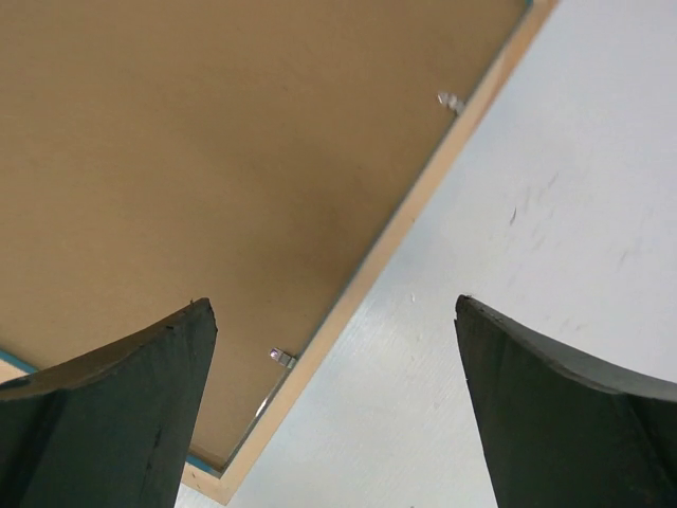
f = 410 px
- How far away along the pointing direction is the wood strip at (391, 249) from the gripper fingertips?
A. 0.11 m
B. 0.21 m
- A.
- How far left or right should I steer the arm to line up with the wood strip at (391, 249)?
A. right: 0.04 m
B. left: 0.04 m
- A.
